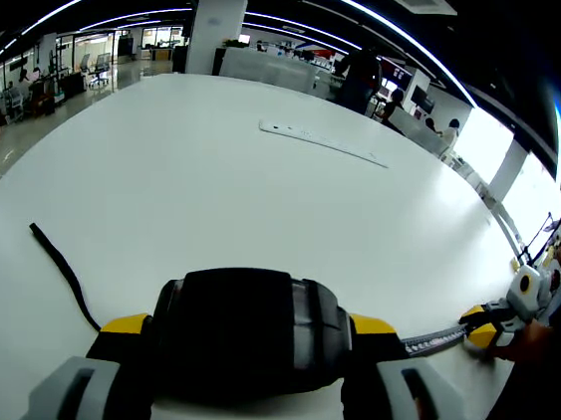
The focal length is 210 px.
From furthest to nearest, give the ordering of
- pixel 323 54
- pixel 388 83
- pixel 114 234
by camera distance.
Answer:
pixel 323 54, pixel 388 83, pixel 114 234

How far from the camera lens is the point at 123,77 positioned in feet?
9.770

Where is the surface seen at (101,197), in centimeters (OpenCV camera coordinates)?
(-17.8, -1.6, 15.5)

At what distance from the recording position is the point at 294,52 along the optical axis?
420.3cm

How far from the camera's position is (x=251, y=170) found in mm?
254

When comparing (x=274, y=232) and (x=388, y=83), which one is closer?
(x=274, y=232)

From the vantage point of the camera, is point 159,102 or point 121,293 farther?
point 159,102

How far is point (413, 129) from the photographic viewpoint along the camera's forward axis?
5.114 ft

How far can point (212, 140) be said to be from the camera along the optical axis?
11.31 inches

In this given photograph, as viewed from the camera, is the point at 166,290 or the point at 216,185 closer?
the point at 166,290

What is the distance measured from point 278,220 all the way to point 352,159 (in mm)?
259

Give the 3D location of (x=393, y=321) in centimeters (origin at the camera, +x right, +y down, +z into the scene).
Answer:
(10.7, 10.0, 15.4)

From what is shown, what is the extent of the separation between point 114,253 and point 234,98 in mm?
503

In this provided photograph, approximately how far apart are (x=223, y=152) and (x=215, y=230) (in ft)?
0.450

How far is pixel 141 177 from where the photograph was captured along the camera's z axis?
0.192 m

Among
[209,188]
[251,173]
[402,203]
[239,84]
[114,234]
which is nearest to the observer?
[114,234]

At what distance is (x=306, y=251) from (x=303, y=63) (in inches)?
38.77

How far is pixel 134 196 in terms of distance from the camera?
17.0cm

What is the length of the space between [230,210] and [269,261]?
63 millimetres

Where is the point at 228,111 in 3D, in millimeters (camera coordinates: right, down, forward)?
(-104, -209, 401)

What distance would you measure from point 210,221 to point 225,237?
2.2cm

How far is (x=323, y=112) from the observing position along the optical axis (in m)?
0.637

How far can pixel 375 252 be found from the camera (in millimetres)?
213
